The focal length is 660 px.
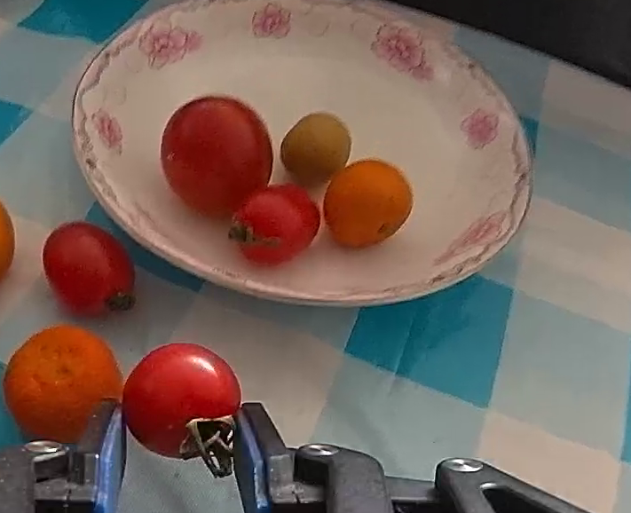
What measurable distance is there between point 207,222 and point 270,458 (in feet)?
0.48

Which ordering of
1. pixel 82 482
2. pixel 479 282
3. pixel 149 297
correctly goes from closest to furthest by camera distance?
1. pixel 82 482
2. pixel 149 297
3. pixel 479 282

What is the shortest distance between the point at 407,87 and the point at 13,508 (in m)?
0.27

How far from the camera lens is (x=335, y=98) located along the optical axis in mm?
304

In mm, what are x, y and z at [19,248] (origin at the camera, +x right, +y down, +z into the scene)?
(-112, -3, 234)

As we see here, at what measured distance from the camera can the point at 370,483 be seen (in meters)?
0.09

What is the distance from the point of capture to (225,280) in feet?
0.66

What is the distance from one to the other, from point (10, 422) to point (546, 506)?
0.17 metres

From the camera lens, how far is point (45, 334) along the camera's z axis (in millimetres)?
185

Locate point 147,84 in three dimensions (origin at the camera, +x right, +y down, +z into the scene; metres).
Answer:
(-0.072, -0.076, 0.279)

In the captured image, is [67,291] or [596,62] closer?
[67,291]

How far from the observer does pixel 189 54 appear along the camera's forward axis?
0.30 meters

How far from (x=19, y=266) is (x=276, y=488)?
16.9cm

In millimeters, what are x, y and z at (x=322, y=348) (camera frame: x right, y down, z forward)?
(3, 32, 232)

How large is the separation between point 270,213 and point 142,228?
0.04 metres

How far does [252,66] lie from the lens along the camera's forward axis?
308mm

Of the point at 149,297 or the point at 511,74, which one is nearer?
the point at 149,297

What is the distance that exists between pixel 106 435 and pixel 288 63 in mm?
239

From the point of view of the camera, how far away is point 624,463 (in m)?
0.22

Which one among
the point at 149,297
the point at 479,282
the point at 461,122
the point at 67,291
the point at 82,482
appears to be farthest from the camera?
the point at 461,122

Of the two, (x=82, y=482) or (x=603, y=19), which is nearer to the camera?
(x=82, y=482)

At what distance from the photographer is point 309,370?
22.5 centimetres

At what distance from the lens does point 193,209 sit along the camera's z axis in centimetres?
24.0
